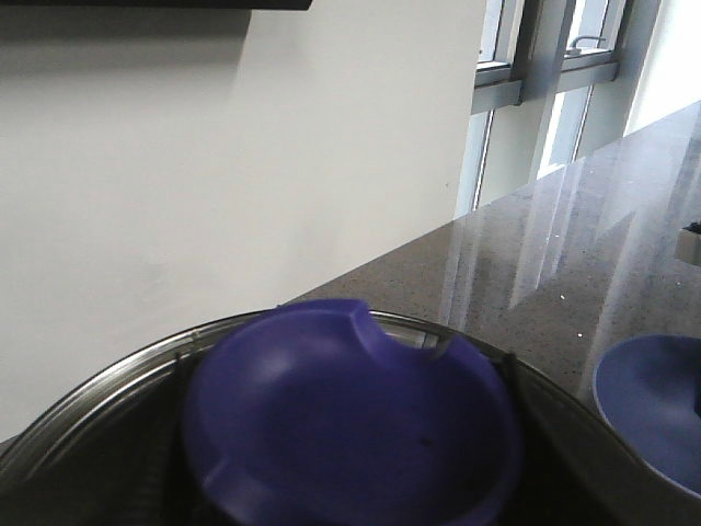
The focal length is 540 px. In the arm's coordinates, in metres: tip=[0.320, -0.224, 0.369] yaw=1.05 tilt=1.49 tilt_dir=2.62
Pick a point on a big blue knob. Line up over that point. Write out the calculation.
Big blue knob: at (351, 427)
Where the gripper would land: (349, 394)
Error right in the picture ≈ 0.000 m
Error up in the picture ≈ -0.023 m
Picture right, in the arm's axes = (cos(yaw), sin(yaw)) = (cos(1.05), sin(1.05)) = (0.498, 0.867)
Picture up, in the arm's axes = (-sin(yaw), cos(yaw)) = (-0.867, 0.498)
Move = error right × picture right + error up × picture up = 0.000 × (0.498, 0.867) + (-0.023) × (-0.867, 0.498) = (0.020, -0.011) m
Goal = tip + move = (0.320, -0.224) + (0.020, -0.011) = (0.340, -0.235) m
Length of the move = √(0.020² + (-0.011)²) = 0.023 m
Already lined up (within 0.02 m)? 0.023 ≥ 0.02, so no
